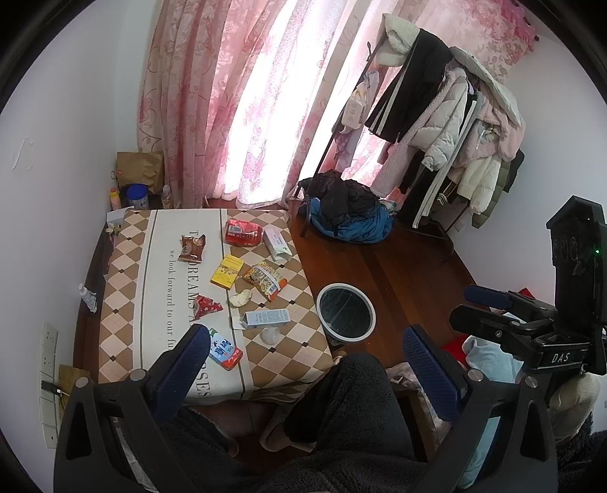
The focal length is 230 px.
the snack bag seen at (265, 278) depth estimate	58.5 cm
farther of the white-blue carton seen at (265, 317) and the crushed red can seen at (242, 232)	the crushed red can
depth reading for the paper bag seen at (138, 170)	97.8 cm
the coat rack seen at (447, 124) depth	84.0 cm
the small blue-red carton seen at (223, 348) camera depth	42.7 cm
